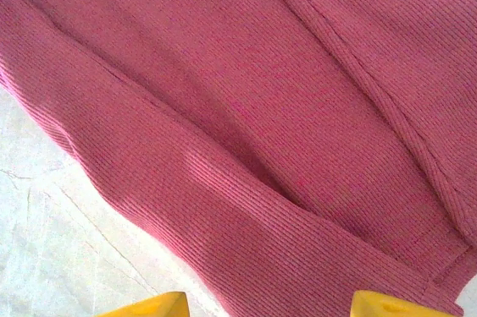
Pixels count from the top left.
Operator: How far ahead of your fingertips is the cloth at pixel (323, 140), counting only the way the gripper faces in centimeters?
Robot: 8.1
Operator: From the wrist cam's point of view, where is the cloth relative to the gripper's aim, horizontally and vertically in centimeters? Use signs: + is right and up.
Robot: [+2.6, +2.2]
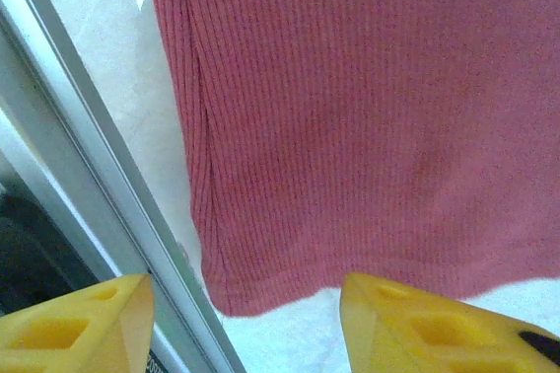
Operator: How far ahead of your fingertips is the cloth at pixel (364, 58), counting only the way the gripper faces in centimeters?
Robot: 1.9
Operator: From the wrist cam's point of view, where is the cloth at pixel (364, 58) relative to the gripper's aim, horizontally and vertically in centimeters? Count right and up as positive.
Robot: [+2.6, +5.2]
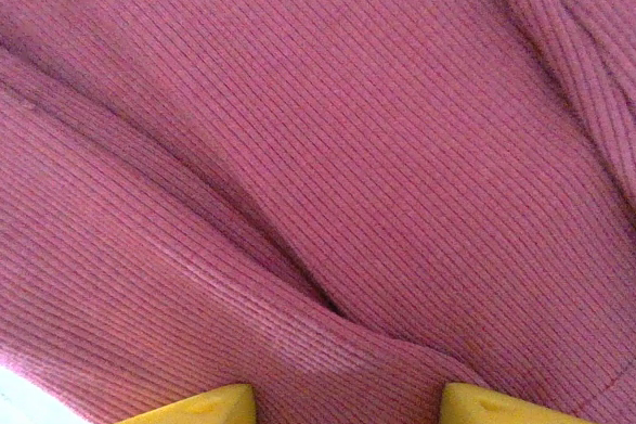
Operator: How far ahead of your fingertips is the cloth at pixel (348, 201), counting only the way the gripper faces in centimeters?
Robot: 1.3
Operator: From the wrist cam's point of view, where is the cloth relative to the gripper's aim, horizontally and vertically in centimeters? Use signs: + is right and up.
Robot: [+0.0, +4.3]
